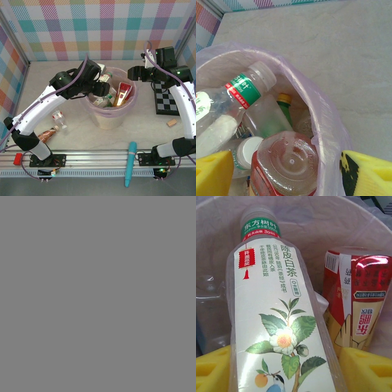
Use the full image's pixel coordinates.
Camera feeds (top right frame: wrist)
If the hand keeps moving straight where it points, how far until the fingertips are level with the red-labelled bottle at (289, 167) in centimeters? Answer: 3.4 cm.
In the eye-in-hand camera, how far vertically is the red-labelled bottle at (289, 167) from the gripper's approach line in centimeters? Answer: Down 4.6 cm.
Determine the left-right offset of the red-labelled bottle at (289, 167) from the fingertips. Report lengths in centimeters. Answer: Right 0.4 cm.
